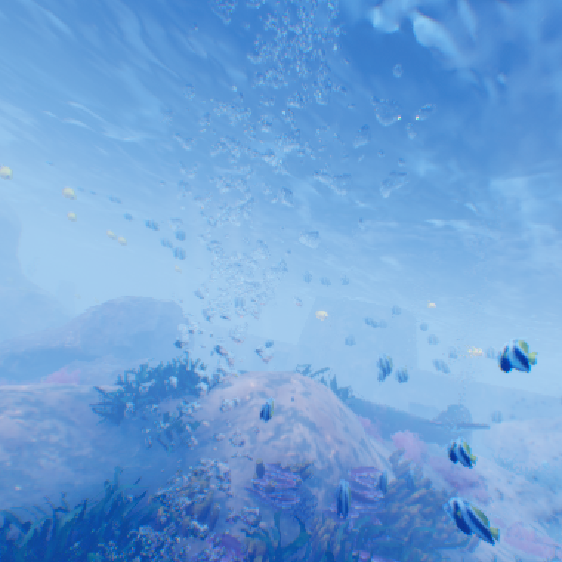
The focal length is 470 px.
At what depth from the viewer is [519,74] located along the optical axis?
12306mm

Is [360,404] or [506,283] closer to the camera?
[360,404]

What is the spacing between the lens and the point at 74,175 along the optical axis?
33.3m

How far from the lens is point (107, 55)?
1741 centimetres

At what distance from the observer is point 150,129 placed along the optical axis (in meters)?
22.4

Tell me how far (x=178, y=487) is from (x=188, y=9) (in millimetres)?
12460

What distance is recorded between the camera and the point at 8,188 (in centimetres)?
4306

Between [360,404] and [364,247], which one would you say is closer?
[360,404]

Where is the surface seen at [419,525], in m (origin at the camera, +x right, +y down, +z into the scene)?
(2.98, 5.25, 9.64)

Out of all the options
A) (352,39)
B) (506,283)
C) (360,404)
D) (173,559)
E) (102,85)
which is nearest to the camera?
(173,559)

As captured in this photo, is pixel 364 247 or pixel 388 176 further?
pixel 364 247

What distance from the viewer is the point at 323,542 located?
8724mm

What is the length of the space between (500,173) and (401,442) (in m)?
10.5

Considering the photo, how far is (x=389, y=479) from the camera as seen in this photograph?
12.0 meters

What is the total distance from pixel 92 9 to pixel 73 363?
13387 mm

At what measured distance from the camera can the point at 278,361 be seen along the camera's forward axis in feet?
133

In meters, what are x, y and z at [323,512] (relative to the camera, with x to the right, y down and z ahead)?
(0.90, 4.79, 9.45)

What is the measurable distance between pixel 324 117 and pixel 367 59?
3694 millimetres

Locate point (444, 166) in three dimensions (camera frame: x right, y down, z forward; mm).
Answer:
(6296, -4326, 17939)

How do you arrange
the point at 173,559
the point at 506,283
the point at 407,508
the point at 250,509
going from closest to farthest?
the point at 173,559
the point at 250,509
the point at 407,508
the point at 506,283

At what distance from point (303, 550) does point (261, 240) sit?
94.9 ft

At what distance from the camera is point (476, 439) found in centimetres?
3212

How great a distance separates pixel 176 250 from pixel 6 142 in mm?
17812
